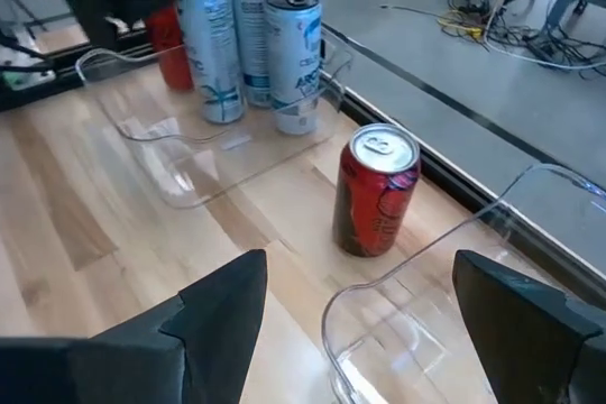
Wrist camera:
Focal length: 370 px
**Does the silver can at <257, 71> sit on the left-hand side of the gripper in this picture?
1) Yes 2) No**
1

**Relative to where the hand is now, is the red can at <379, 172> left or right?
1) left 2) right**
2

**Based on the hand-eye camera, up or down to aim at the silver can at <257, 71>?
1) up 2) down**
1

